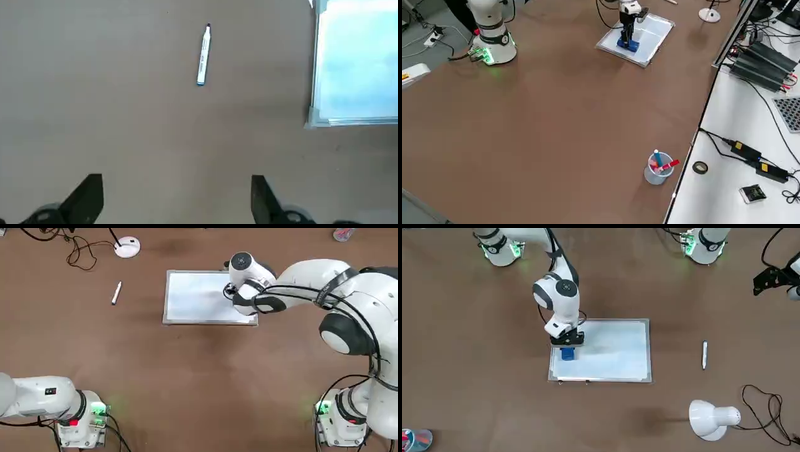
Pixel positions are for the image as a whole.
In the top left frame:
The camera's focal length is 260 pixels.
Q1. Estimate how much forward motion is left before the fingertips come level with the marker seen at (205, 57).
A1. The marker seen at (205, 57): 17 inches.

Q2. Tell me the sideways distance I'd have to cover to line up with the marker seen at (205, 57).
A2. Maybe 1 inch to the right.

